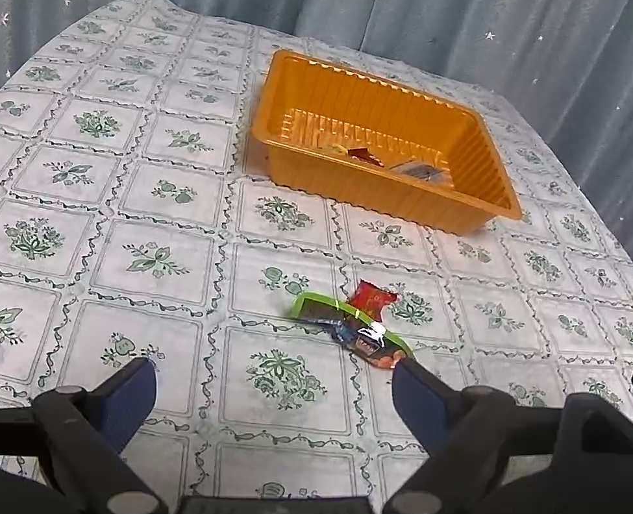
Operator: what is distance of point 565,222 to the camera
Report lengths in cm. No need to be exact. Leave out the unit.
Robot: 60
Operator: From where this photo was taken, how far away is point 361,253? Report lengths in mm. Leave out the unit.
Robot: 433
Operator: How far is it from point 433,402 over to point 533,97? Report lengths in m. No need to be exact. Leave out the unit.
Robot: 1.13
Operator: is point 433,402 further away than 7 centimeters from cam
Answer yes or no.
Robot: Yes
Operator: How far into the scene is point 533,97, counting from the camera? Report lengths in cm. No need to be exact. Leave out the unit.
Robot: 104
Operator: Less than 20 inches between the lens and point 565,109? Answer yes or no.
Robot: No
